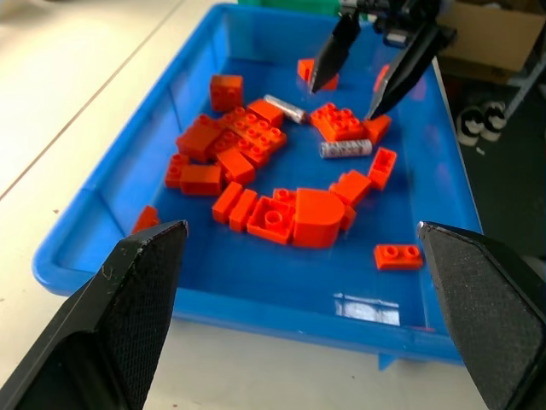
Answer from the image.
Input: I'm trying to figure out if the spot at pixel [108, 79] or the spot at pixel [74, 144] is closer to the camera. Which?
Output: The spot at pixel [74, 144]
Input: The spot at pixel [133, 137] or the spot at pixel [88, 102], farther from camera?
Output: The spot at pixel [88, 102]
Input: How far off is the spot at pixel [219, 301] from whoever took this picture?
Output: 15.5 cm
Input: In this picture, how far from the camera is the spot at pixel [330, 76]?
Output: 29.2 cm
Input: How far is the spot at pixel [88, 102] from the spot at pixel [219, 301]?
Output: 28.2 cm
